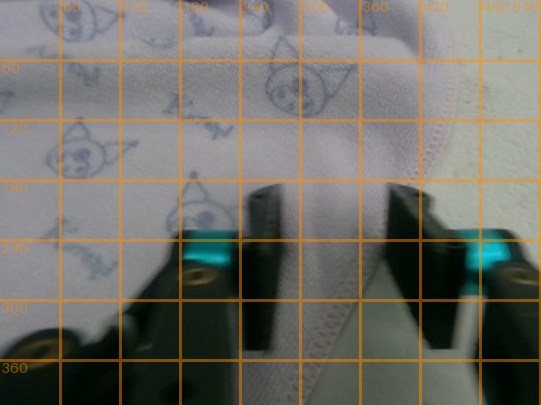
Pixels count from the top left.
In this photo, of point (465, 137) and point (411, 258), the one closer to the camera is point (411, 258).
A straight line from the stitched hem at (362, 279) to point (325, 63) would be 8.1 cm long.
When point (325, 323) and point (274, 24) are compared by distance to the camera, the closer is point (325, 323).
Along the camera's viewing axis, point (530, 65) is 13.9 cm out.
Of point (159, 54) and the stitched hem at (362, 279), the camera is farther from point (159, 54).
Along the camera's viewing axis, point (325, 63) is 13.2 cm out.
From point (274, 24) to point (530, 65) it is 10.8 cm.
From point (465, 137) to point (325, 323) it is 8.5 cm.
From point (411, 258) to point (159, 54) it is 11.9 cm.
